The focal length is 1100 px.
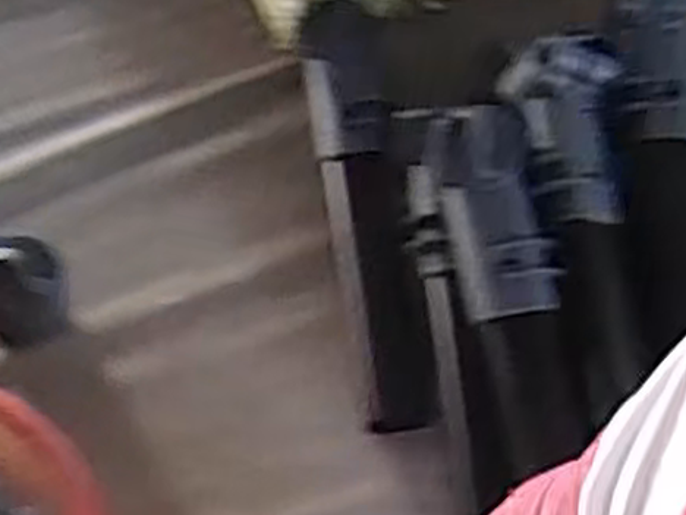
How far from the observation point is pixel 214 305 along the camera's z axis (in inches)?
33.71

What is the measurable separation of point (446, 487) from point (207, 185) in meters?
0.334

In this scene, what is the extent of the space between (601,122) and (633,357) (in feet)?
0.598

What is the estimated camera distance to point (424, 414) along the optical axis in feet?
2.561

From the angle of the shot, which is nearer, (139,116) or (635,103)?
(635,103)

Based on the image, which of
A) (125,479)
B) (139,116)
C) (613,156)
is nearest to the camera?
(125,479)

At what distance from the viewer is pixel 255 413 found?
0.800 m

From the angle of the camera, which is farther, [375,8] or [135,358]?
[375,8]

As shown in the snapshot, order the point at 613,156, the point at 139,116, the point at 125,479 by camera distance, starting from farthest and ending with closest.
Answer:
the point at 139,116 → the point at 613,156 → the point at 125,479

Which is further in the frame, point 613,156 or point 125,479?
point 613,156

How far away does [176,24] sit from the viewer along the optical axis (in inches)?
41.31

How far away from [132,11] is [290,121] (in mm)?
236

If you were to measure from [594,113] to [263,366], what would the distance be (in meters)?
0.310

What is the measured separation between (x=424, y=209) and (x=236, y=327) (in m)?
0.170

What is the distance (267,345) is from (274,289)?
0.051 m

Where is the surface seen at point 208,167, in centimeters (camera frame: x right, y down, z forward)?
(-11.3, -7.4, 93.4)

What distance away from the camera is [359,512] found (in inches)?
29.26

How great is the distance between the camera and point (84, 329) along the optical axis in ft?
2.729

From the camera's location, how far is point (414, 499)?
0.744m

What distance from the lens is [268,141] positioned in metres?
0.929

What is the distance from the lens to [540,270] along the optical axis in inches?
29.94

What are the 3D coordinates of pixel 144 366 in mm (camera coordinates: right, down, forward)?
(-148, 81, 816)

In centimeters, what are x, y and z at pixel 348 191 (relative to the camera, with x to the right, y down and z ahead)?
(0.4, -5.2, 89.2)
